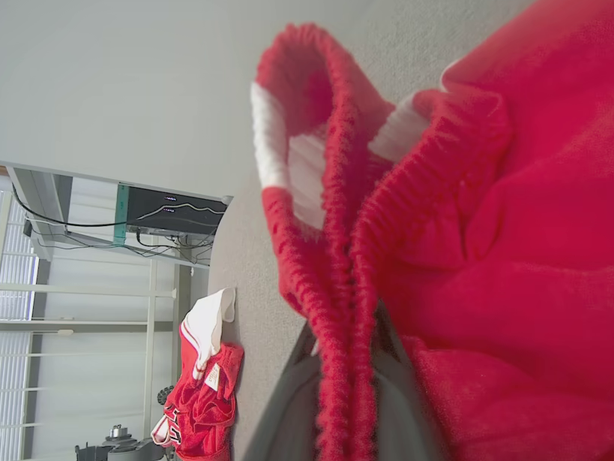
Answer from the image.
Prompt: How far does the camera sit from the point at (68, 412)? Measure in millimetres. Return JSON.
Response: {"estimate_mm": 2655}

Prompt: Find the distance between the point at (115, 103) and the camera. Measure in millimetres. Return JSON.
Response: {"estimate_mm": 759}

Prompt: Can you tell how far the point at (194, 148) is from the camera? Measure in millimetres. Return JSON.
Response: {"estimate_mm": 901}

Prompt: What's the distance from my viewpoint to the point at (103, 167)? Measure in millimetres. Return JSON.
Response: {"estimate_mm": 962}

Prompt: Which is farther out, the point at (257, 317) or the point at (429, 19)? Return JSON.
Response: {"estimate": "point at (257, 317)"}

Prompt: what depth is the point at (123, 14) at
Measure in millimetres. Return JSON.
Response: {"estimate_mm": 579}

